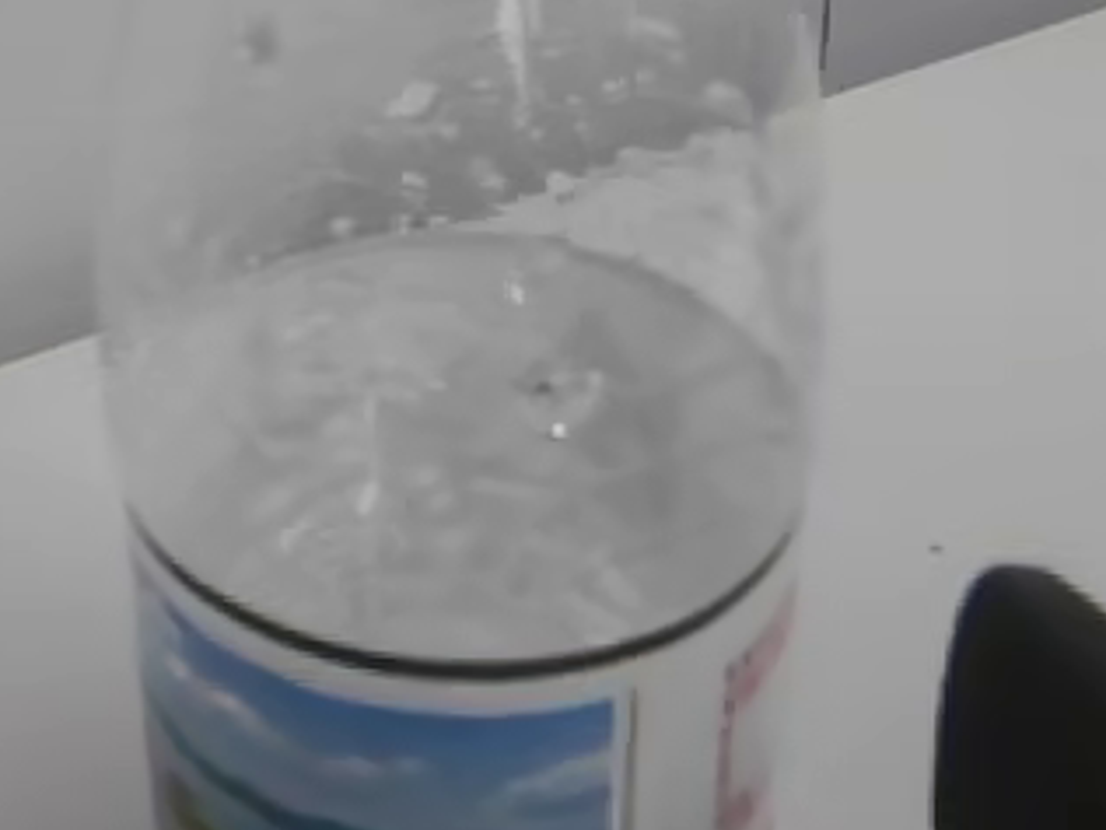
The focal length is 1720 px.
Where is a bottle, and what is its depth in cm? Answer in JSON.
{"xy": [320, 281], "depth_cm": 12.9}
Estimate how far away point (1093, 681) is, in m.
0.092
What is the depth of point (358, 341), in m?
0.129
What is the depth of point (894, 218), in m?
0.455
